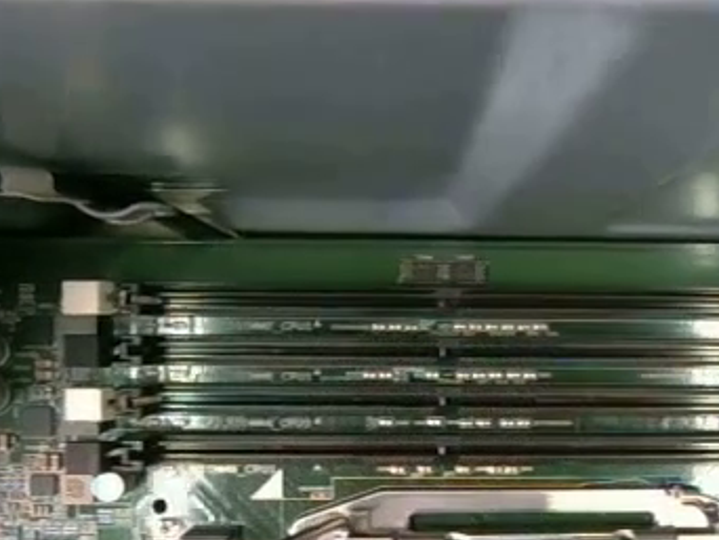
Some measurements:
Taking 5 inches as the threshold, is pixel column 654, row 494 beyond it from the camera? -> Yes.
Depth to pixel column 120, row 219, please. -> Approximately 6.4 inches.
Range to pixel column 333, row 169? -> Estimated at 5.3 inches.
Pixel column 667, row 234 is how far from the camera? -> 6.8 inches or so.
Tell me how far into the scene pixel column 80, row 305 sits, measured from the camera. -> About 6.4 inches.
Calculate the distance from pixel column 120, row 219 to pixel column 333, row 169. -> Best guess: 2.0 inches.
